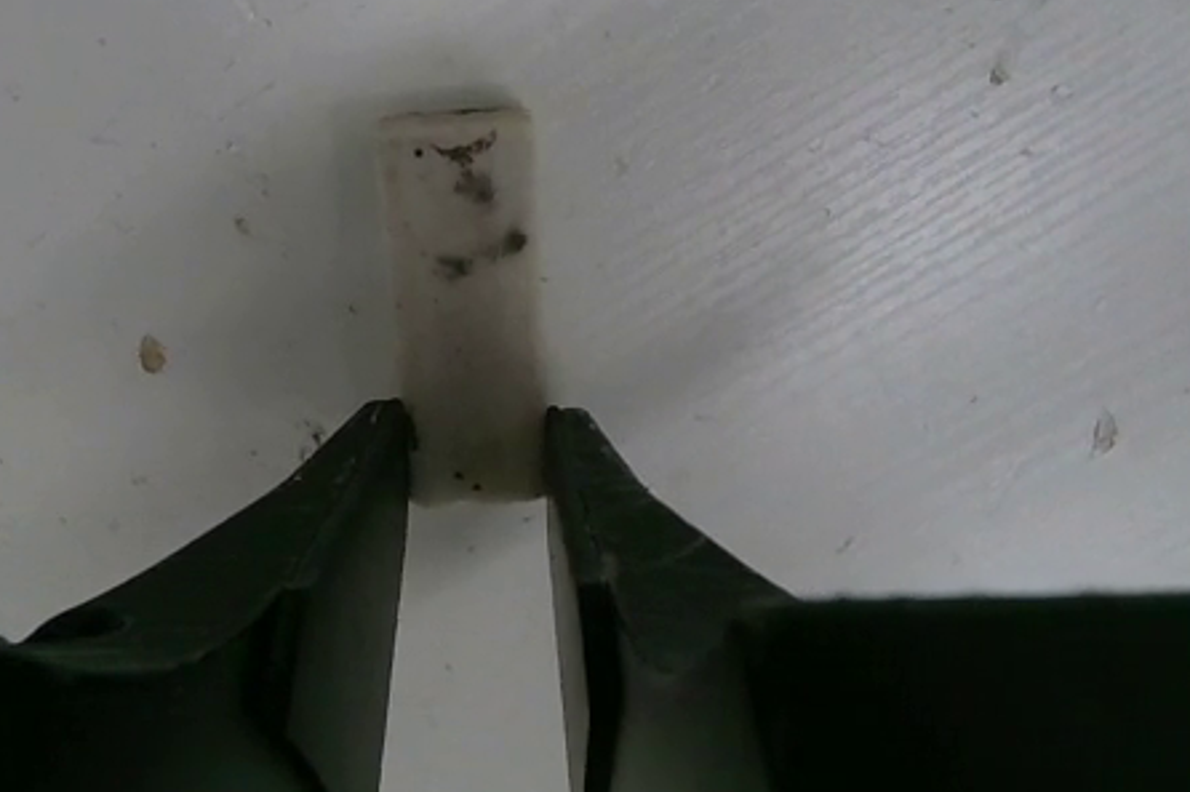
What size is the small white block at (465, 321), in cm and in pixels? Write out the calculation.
True size ≈ 5.3 cm
Edge pixels: (454, 114), (475, 500)
Size in the image = √((475 - 454)² + (500 - 114)²) = 387 px
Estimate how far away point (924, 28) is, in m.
0.135
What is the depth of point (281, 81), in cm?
13.7
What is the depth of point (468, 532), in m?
0.161
